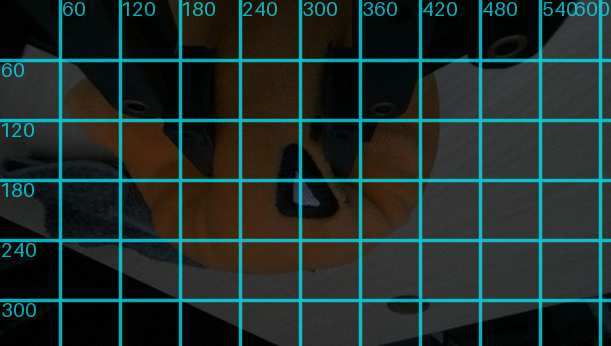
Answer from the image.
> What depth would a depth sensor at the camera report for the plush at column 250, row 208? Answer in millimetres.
91
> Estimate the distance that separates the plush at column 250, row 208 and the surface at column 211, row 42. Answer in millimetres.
48
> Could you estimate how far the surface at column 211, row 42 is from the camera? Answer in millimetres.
88
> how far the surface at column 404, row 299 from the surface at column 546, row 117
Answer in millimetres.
263
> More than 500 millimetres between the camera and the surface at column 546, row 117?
No
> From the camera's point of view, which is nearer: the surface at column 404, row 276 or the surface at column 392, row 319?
surface at column 404, row 276
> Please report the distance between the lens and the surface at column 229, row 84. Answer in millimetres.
85
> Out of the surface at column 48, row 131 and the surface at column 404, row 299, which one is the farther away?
surface at column 404, row 299
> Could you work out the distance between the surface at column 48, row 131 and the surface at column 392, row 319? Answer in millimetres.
422
